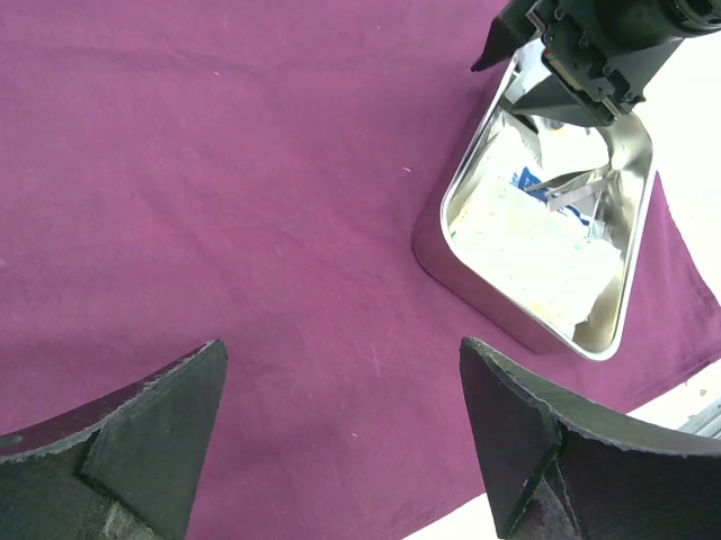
Which is closer to the camera if you compare the point at x=621, y=378 and the point at x=283, y=281? -> The point at x=283, y=281.
Camera-to-point at x=293, y=314 range? Roughly is fine. -> Roughly 24 cm.
In this picture, how far from the camera is the point at x=167, y=327? Roughly is fine. -> Roughly 21 cm.
Of the point at x=491, y=156 and the point at x=62, y=115, which sits deeper in the scene? -> The point at x=491, y=156.
Would you say the point at x=593, y=73 sits under 60 cm away from the camera? True or false? -> True.
Estimate the true distance between the point at x=293, y=314 and the point at x=62, y=115. Roughly is fine. -> Roughly 15 cm.
